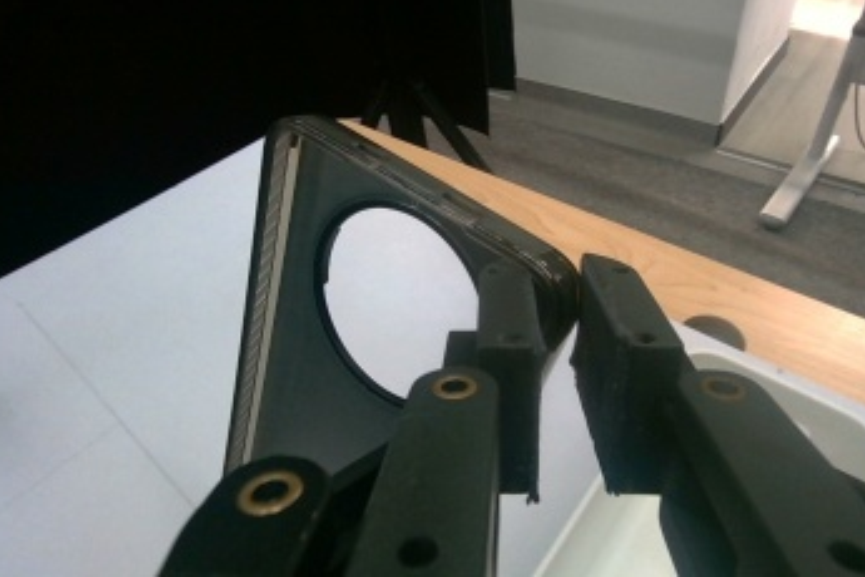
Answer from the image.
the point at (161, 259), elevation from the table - 0.0 cm
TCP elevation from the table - 24.5 cm
